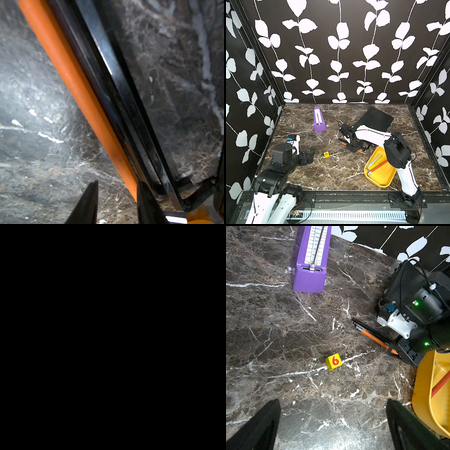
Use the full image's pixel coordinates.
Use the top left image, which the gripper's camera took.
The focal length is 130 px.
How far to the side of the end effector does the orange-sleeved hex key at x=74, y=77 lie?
2.2 centimetres left.
